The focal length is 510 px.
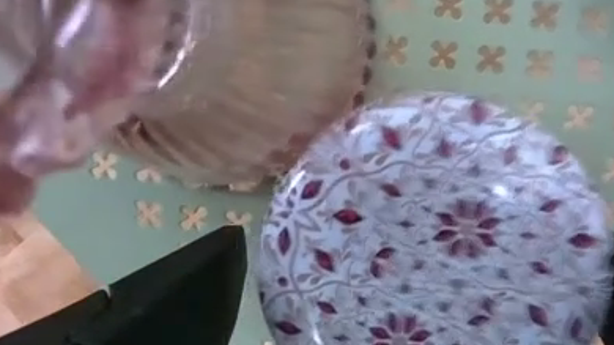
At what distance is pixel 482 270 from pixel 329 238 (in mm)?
26

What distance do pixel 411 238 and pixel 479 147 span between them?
0.74 inches

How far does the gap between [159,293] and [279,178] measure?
0.180 ft

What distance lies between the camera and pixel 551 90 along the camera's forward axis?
11.4 centimetres

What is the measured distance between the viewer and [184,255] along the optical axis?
9.3 cm

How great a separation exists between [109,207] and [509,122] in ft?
0.327

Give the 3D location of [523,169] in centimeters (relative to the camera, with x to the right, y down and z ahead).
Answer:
(3.4, 0.0, 7.7)

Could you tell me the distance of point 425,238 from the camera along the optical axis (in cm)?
8.3

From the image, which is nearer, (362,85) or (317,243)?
(317,243)

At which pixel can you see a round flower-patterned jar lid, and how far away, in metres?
[435,257], 0.083 metres

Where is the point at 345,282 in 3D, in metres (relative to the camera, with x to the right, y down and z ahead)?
(0.007, 0.019, 0.087)

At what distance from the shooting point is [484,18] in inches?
4.45

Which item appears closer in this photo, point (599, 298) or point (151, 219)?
point (599, 298)

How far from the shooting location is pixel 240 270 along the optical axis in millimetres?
107

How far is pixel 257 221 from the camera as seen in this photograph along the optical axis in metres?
0.129

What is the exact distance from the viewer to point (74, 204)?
13.5cm

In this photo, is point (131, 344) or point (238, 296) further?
point (238, 296)

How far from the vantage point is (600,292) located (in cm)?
7.9

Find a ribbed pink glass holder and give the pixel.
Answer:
[200, 21]
